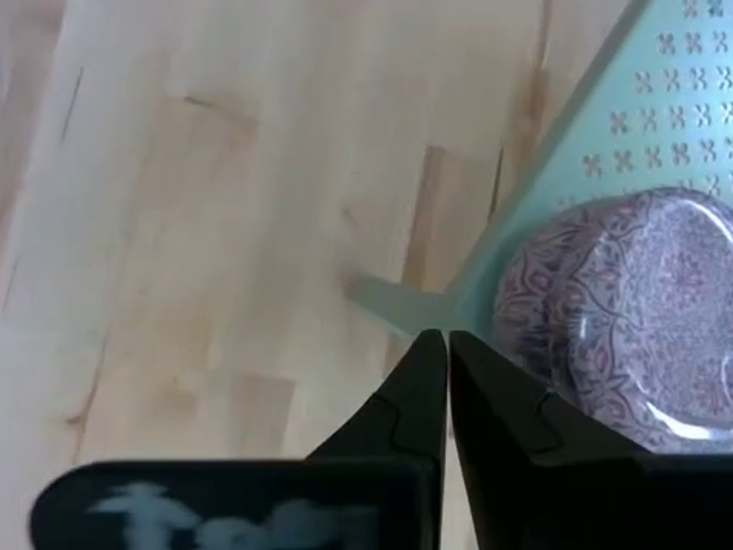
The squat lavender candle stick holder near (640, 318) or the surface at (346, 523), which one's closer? surface at (346, 523)
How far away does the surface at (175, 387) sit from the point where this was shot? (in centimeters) 24.5
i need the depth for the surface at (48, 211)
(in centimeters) 23.2
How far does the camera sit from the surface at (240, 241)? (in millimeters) 251
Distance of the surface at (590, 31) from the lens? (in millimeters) 297
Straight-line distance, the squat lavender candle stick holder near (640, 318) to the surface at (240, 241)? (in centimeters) 19.6
